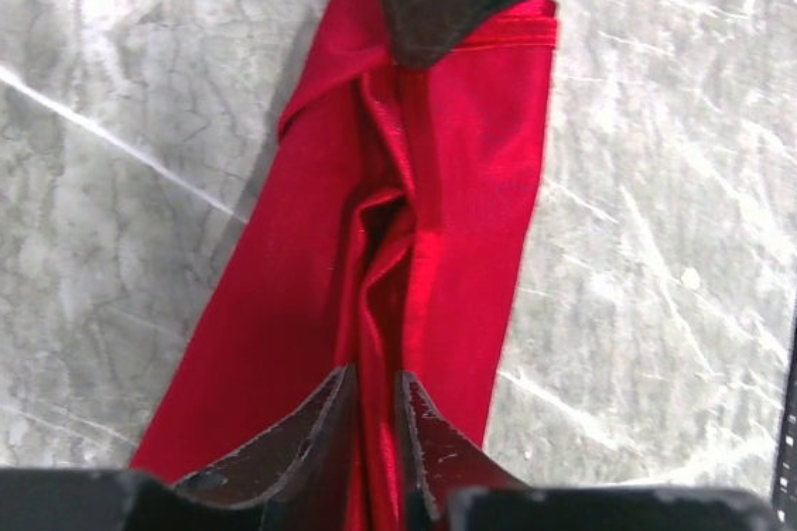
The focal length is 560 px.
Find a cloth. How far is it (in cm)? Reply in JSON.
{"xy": [375, 261], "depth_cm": 16.8}
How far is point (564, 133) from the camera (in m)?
0.214
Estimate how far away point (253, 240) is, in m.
0.166
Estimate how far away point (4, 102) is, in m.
0.148
